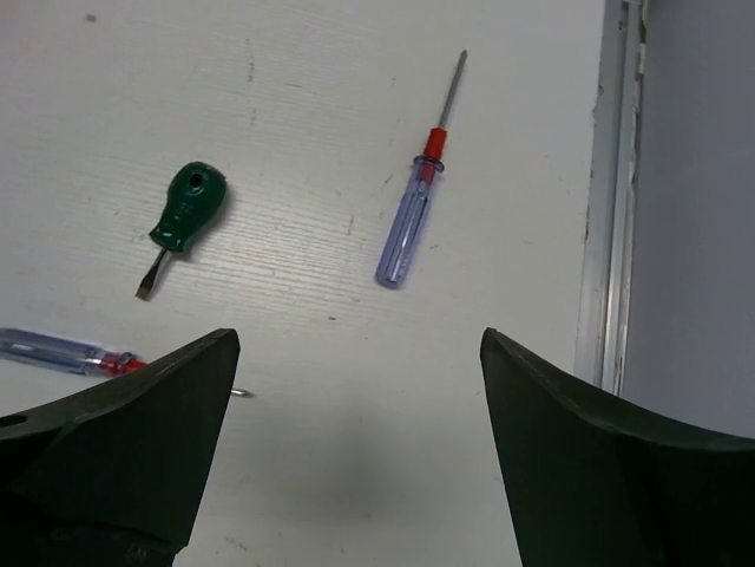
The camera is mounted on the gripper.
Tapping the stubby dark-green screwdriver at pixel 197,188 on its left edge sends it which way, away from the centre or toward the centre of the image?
Toward the centre.
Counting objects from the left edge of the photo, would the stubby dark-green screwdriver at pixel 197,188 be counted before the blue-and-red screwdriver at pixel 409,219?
Yes.
